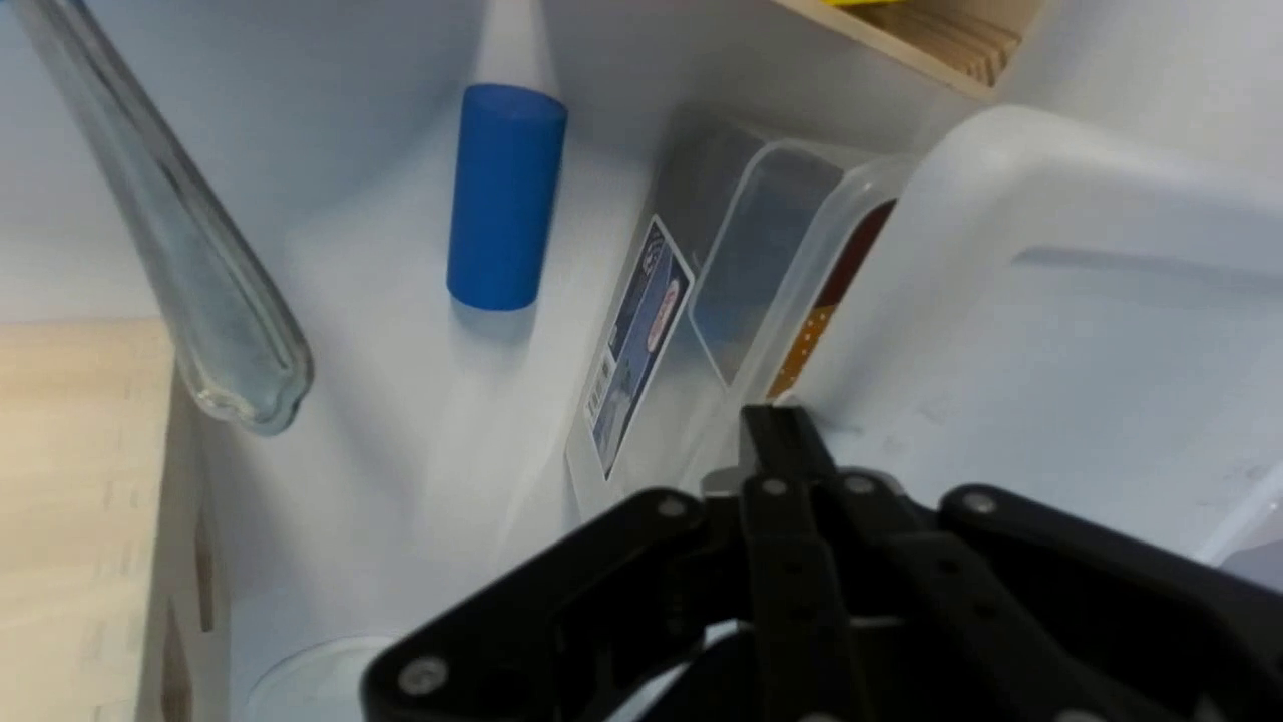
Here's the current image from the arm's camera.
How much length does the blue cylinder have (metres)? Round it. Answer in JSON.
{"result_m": 0.07}
